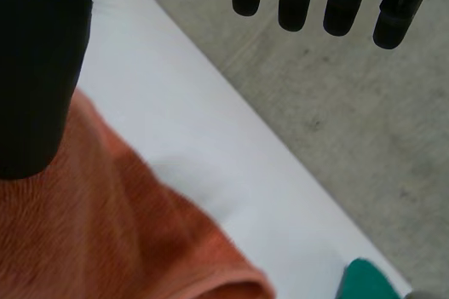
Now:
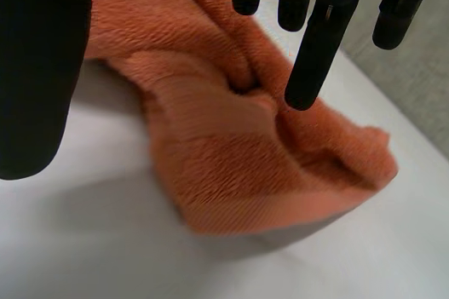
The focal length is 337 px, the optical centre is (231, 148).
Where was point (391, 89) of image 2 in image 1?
[257, 102]
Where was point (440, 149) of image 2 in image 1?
[297, 156]
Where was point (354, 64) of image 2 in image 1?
[225, 77]
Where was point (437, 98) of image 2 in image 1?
[293, 112]
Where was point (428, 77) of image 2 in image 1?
[286, 94]
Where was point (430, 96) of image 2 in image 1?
[288, 110]
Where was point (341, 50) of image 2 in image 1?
[212, 64]
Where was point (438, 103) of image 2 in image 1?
[294, 116]
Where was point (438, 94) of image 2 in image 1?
[294, 108]
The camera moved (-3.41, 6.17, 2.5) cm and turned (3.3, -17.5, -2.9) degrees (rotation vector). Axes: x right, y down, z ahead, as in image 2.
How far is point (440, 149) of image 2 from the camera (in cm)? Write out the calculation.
Same point in image 1: (297, 156)
Lens distortion: small
Corrected for the turn = (297, 156) rotated by (-3.3, 17.5, 2.9) degrees = (414, 184)
Parallax in y = 184 - 149 = 35 px
Pixels from centre = 184 - 148 = 36 px
Depth = (focal length · move down - pixels from centre · move ahead) / parallax = (337 · 6.17 - 36 · 2.5) / 35 = (2079.29 - 90) / 35 = 1989.29 / 35 = 56.8 cm
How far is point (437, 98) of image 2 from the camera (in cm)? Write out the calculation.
Same point in image 1: (293, 112)
Lens distortion: small
Corrected for the turn = (293, 112) rotated by (-3.3, 17.5, 2.9) degrees = (411, 135)
Parallax in y = 135 - 98 = 37 px
Pixels from centre = 135 - 148 = -13 px
Depth = (focal length · move down - pixels from centre · move ahead) / parallax = (337 · 6.17 - (-13) · 2.5) / 37 = (2079.29 - (-32.5)) / 37 = 2111.79 / 37 = 57.1 cm
